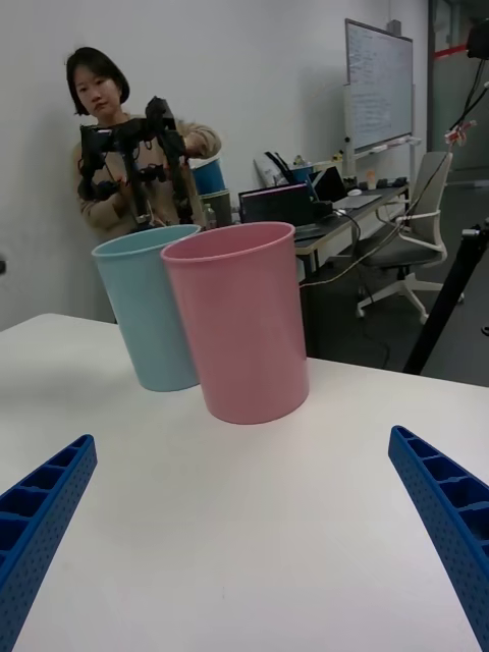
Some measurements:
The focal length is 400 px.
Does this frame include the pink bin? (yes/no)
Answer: Yes.
